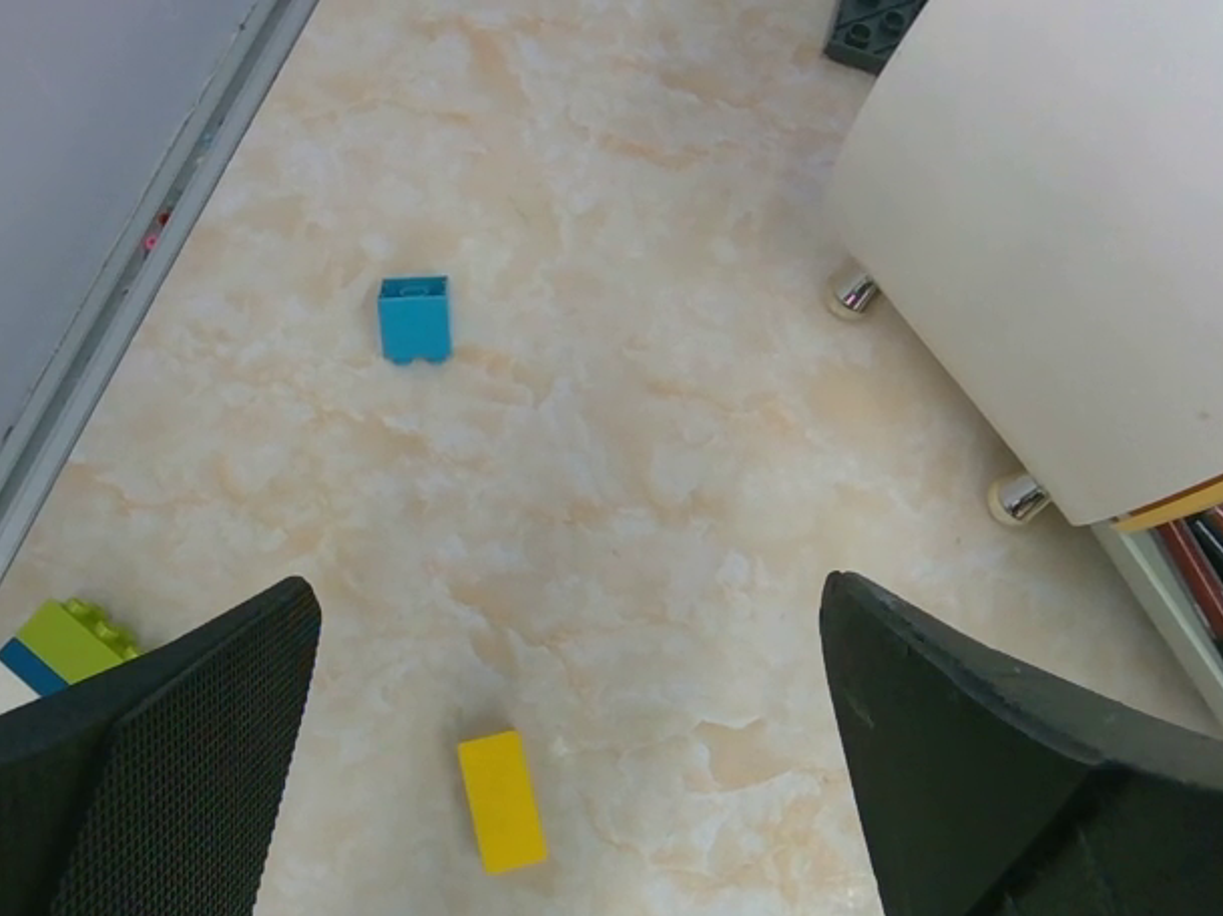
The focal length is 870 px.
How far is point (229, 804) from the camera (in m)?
0.110
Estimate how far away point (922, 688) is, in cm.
10.5
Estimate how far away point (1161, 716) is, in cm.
38.6
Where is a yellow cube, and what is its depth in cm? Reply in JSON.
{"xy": [493, 754], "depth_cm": 34.2}
